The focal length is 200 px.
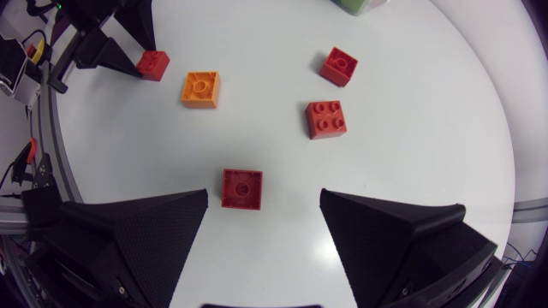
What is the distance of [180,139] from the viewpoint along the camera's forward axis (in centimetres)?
18.2

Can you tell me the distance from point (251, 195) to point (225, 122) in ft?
0.24

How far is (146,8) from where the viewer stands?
134mm

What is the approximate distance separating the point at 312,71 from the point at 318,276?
219mm

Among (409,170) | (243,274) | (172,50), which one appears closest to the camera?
(243,274)

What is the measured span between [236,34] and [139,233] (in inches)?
9.06

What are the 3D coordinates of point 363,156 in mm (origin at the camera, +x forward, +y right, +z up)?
(185, 101, -12)

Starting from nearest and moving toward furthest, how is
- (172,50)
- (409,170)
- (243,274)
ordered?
(243,274) < (409,170) < (172,50)

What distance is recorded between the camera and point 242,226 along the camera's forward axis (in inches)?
6.59

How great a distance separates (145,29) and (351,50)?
246 mm

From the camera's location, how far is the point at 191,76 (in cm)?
17.8

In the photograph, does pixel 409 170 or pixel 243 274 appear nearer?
pixel 243 274

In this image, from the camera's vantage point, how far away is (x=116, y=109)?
0.19 metres

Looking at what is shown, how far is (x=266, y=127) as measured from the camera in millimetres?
188

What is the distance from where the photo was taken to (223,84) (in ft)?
0.64

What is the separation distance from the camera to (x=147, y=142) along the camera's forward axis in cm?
18.0

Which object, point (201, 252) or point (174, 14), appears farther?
point (174, 14)

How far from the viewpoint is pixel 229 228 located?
0.17 metres

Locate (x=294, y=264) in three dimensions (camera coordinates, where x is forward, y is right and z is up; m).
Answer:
(0.160, 0.028, -0.116)

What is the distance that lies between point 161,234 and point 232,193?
0.10 meters

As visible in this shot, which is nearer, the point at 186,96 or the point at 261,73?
the point at 186,96

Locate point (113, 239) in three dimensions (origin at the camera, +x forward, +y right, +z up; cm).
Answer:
(3.9, -4.6, -2.9)

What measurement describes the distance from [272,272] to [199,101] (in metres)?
0.18
